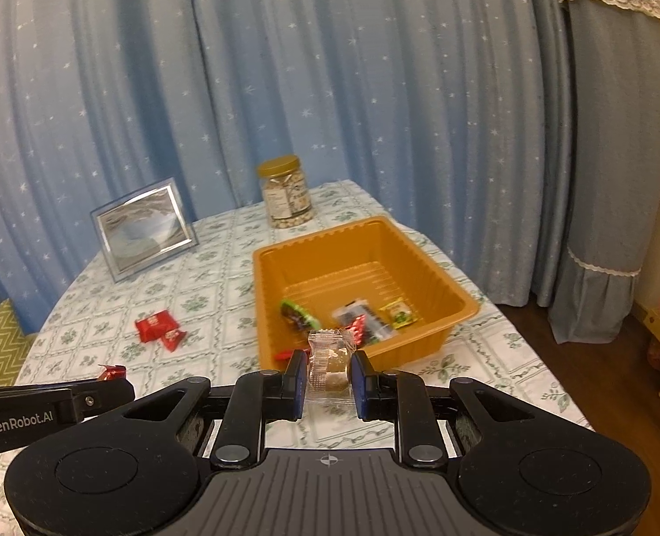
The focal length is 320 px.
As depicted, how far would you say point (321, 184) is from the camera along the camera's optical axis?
94.5 centimetres

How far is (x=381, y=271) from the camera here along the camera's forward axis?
1.650ft

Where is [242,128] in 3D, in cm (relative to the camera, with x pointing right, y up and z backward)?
(-24.6, 39.6, -85.0)

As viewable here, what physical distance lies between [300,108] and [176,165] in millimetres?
400

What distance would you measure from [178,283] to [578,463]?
64.1 centimetres

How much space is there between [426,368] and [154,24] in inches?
38.38

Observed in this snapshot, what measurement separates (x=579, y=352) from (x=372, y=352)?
1.342m

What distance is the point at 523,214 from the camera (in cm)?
116.3

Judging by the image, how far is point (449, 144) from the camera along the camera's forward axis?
918 mm

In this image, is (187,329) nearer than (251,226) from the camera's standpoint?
Yes

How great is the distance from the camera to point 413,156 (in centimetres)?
102.3

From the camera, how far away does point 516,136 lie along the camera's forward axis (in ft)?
3.374

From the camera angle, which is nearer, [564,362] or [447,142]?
[447,142]

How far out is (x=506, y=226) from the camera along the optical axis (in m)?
1.229

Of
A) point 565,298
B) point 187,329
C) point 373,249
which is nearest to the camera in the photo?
point 187,329

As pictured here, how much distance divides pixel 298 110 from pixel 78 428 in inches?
36.65

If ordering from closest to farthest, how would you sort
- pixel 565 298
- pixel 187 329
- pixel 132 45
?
pixel 187 329, pixel 132 45, pixel 565 298

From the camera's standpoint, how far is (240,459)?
0.053 meters

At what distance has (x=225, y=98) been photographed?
777 millimetres

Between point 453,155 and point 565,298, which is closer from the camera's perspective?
point 453,155

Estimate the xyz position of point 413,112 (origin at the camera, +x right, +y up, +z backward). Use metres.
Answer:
(0.261, 0.489, -0.933)

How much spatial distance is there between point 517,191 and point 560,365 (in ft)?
2.396

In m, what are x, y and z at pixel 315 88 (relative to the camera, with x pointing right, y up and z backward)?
(-0.040, 0.491, -0.810)
